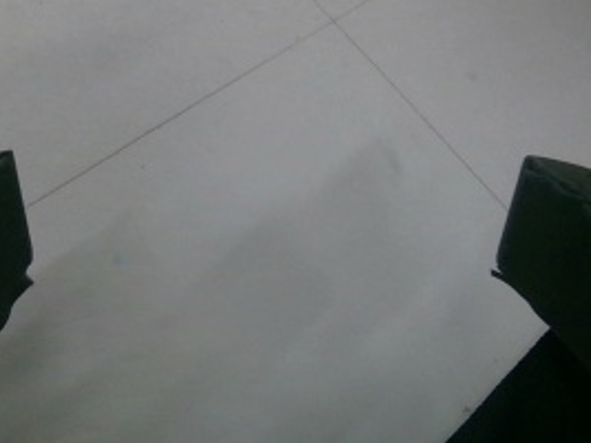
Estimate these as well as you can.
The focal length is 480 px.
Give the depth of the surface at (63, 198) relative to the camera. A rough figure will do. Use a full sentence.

The z-distance from the camera to the surface at (63, 198) is 0.12 meters.

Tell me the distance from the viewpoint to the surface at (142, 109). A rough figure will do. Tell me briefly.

The depth of the surface at (142, 109) is 0.13 meters.

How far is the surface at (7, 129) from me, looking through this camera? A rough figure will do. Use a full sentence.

The surface at (7, 129) appears at a camera distance of 0.12 meters.

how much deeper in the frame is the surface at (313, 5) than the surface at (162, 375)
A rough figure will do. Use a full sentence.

How much farther the surface at (313, 5) is than the surface at (162, 375) from the camera: 0.05 meters.

